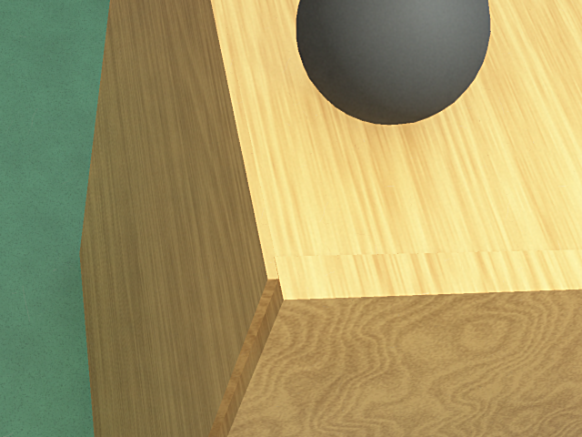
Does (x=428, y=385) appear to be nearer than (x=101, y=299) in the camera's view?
Yes

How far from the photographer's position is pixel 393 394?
38.4 cm

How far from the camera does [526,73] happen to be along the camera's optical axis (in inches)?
16.05

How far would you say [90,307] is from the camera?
0.825 m

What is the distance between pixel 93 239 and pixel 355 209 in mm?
490

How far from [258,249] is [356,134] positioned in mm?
64

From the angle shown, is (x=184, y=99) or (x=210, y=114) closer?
(x=210, y=114)

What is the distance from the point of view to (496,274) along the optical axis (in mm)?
339

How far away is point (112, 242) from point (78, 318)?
0.675 feet

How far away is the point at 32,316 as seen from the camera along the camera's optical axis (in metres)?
0.860

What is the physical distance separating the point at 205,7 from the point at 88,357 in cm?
50.4

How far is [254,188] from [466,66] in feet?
0.262

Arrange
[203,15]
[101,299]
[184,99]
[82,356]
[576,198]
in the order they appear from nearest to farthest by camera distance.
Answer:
[576,198]
[203,15]
[184,99]
[101,299]
[82,356]

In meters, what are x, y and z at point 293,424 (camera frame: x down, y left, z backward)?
(0.079, -0.001, -0.389)

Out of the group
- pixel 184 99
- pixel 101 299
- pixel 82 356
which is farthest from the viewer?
pixel 82 356

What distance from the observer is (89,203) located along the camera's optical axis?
0.823m

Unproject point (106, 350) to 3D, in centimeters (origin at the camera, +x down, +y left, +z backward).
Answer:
(9.3, 13.0, -72.2)

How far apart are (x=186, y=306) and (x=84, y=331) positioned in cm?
44.4

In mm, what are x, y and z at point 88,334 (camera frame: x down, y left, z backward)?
(95, 167, -841)

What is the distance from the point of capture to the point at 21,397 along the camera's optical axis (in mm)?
814

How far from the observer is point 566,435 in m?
0.453

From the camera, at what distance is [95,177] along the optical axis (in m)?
0.776
